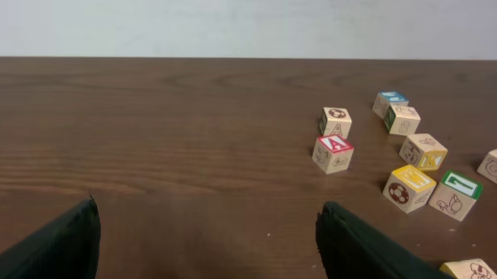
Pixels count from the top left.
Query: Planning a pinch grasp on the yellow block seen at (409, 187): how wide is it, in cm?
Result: Looks like 4.0 centimeters.
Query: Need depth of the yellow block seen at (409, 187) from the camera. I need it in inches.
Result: The camera is 11.5 inches from the yellow block seen at (409, 187).
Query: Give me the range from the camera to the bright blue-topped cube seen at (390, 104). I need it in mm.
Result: Its depth is about 415 millimeters.
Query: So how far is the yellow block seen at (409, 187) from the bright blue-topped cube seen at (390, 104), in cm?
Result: It comes to 15.6 centimeters.
